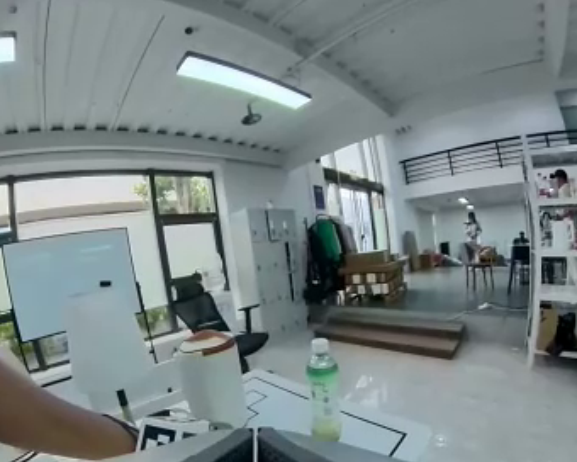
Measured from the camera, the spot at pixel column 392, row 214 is six hundred three centimetres away.
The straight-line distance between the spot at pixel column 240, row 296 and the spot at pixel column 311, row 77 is two hundred seventy-three centimetres.
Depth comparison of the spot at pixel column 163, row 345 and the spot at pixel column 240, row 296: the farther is the spot at pixel column 240, row 296.
